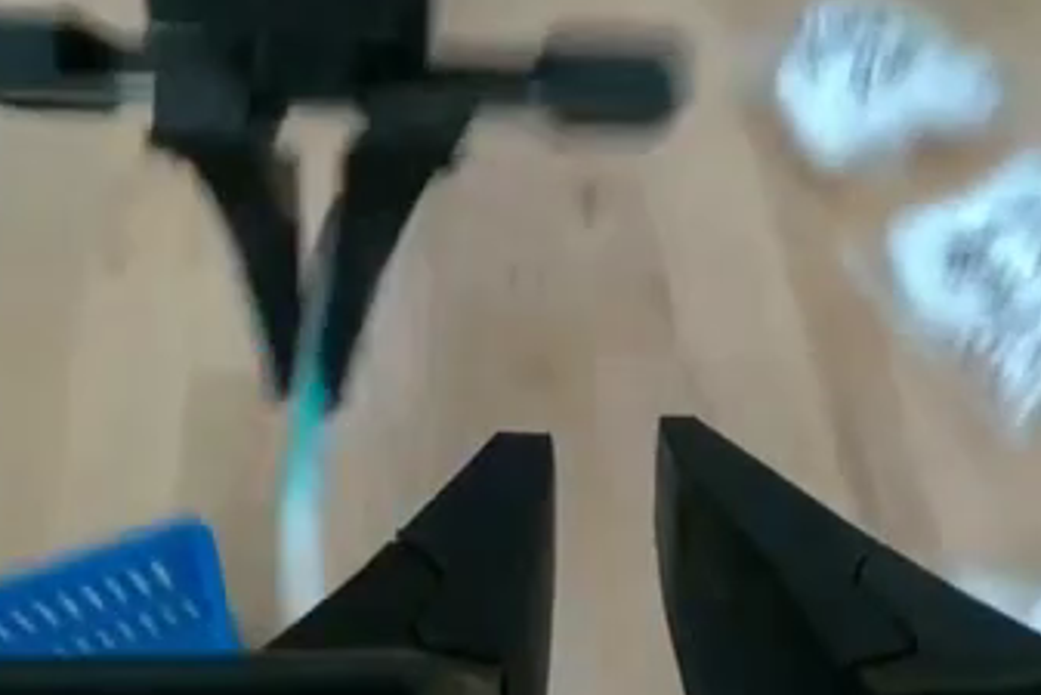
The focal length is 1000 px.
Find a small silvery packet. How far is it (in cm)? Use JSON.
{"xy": [885, 84], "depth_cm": 39.4}
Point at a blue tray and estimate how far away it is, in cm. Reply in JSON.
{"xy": [131, 600], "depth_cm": 29.6}
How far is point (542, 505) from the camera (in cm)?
8.4
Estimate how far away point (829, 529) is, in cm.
7.8
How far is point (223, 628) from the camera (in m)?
0.283
